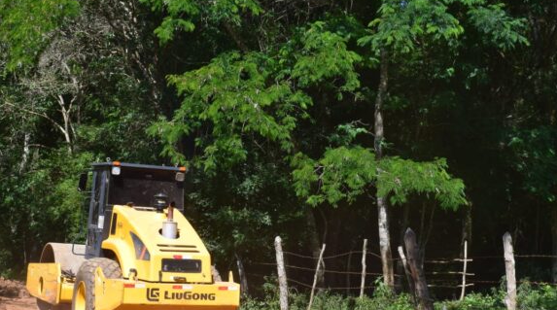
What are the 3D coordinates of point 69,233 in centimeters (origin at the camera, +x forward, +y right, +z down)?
(2250, -568, 214)

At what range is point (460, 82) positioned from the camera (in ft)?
64.2

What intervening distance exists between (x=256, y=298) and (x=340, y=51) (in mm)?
5435

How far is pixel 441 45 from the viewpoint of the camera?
59.3 feet

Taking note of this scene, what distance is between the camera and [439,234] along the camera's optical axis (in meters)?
26.1

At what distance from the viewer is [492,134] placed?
1968 cm

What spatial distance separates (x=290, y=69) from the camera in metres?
17.2

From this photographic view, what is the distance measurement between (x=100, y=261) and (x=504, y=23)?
9.09 m

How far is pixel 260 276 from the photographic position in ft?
68.0

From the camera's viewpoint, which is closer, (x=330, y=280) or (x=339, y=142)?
(x=339, y=142)

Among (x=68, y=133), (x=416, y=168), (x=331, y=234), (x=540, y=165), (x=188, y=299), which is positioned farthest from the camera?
(x=68, y=133)

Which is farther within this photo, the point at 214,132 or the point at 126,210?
the point at 214,132

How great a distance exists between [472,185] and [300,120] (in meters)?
4.99

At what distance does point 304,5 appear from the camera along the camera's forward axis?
19789 millimetres

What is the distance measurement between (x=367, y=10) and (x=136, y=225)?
939 cm

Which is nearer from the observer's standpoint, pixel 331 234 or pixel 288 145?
pixel 288 145

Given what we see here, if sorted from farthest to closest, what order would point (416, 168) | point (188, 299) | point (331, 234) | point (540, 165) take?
point (331, 234) > point (540, 165) > point (416, 168) > point (188, 299)

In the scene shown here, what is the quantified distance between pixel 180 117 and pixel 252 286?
5689 mm

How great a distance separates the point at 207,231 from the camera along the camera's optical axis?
64.5 ft

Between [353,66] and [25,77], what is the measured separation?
1068 centimetres

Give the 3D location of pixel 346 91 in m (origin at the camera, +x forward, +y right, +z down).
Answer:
(19.86, 1.63, -1.51)

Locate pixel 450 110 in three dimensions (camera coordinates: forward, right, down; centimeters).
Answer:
(1988, 412, -107)

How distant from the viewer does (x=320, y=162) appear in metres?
17.2
